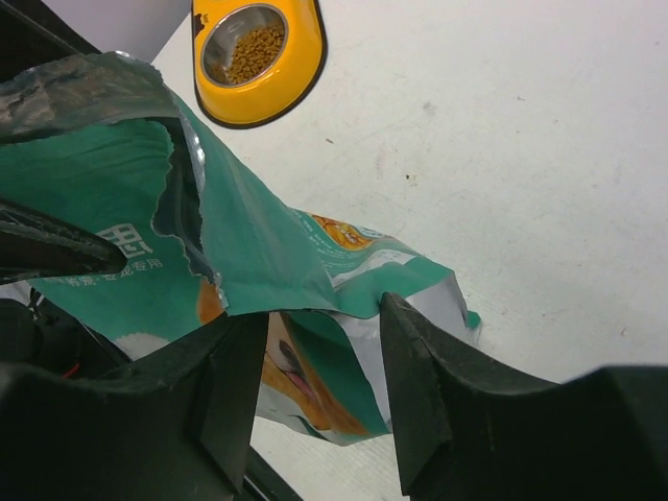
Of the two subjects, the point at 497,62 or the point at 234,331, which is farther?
the point at 497,62

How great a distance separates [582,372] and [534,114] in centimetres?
27.6

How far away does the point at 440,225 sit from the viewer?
1.486 feet

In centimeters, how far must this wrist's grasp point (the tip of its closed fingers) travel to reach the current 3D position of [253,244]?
4.2

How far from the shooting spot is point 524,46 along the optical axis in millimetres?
483

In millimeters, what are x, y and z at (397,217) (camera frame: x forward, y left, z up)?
(473, -75, 36)

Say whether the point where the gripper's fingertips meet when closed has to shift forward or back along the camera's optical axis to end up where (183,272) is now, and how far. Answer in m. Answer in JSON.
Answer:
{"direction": "forward", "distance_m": 0.059}

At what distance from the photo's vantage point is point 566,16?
0.48m

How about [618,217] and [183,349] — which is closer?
[183,349]

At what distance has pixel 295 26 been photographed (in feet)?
1.83

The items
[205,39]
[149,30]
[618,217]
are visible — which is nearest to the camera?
[618,217]

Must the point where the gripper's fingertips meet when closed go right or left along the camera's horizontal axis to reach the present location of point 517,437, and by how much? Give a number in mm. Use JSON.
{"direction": "right", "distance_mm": 26}

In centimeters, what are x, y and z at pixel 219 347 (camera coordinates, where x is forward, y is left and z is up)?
(9.2, 2.5, -2.2)

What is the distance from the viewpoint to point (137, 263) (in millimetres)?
202

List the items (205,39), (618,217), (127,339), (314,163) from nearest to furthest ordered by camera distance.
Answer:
(127,339), (618,217), (314,163), (205,39)

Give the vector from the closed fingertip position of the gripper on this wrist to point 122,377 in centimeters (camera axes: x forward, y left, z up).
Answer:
(-7.8, 3.4, -0.4)

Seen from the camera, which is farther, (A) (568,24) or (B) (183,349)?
(A) (568,24)

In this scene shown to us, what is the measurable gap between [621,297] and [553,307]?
0.191 ft

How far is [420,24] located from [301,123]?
0.20 m

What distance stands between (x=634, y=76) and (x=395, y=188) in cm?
27.6

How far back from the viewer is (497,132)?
0.46 m

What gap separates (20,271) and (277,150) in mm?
455

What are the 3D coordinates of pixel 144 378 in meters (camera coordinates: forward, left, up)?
(0.070, 0.032, -0.022)

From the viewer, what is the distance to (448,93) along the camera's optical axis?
49.8 cm

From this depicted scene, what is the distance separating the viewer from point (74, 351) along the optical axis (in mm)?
544

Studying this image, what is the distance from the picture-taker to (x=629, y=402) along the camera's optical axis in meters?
0.03

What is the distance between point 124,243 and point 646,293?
16.79 inches
